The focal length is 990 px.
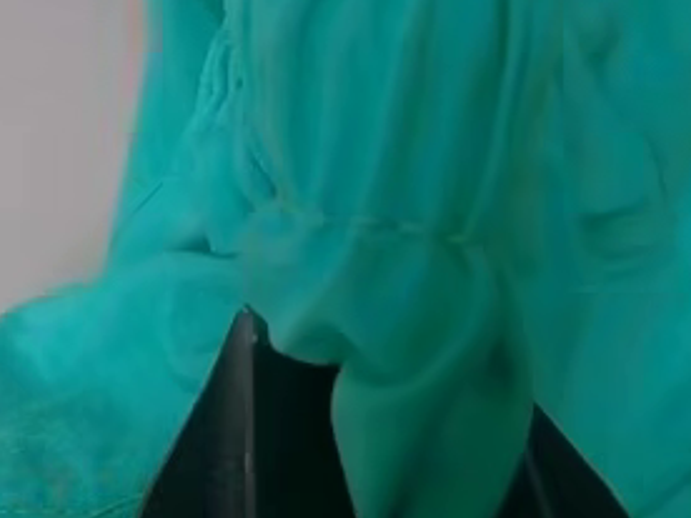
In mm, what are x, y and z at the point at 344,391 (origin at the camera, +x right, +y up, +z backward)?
(0, -9, -64)

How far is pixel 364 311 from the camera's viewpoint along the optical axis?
0.063m

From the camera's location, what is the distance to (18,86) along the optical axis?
28.4 centimetres

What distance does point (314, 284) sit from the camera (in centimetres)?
6.4

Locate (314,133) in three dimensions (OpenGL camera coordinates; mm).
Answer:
(-2, 8, -64)

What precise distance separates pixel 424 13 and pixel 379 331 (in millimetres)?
20

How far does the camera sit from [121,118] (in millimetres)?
275

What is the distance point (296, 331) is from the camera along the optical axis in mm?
64

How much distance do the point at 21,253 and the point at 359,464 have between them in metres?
0.225

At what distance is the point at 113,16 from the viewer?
28.5 centimetres

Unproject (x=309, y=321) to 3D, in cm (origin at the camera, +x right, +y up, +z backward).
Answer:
(-0.2, -0.4, -6.4)

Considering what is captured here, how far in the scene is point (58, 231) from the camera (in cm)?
26.8

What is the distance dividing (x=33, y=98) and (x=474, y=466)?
0.247 meters

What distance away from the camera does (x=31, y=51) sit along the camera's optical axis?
0.943 feet

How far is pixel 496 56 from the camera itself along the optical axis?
0.213ft
